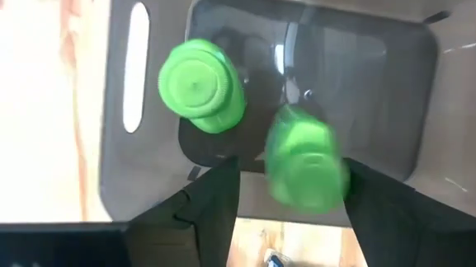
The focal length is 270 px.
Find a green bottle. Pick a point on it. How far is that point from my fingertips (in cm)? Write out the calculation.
Where the fingertips would meet: at (291, 168), depth: about 11.0 cm
Green bottle: at (307, 172), depth: about 9.0 cm
Forward = object depth - fingertip depth = 9.0 - 11.0 = -2.0 cm
Right of the fingertips: about 0.4 cm
Down from the fingertips: about -0.2 cm
Distance = sqrt(forward^2 + right^2 + down^2) = sqrt((-2.0)^2 + 0.4^2 + (-0.2)^2) = 2.0 cm
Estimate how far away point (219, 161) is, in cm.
18.8
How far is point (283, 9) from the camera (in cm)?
17.8
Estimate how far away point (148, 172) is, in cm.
18.5
